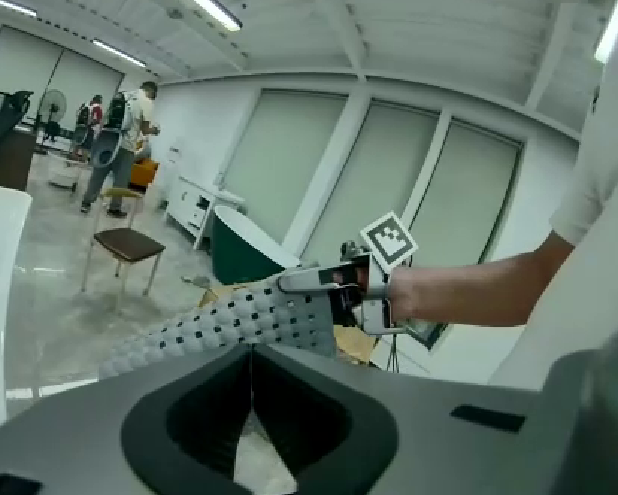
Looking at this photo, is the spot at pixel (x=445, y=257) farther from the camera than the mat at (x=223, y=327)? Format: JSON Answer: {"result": true}
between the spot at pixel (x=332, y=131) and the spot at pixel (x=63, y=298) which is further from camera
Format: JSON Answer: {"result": "spot at pixel (x=332, y=131)"}
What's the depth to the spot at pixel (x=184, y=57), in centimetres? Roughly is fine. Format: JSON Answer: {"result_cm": 311}
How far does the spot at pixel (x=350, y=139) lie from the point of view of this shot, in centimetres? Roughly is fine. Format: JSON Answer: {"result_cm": 243}
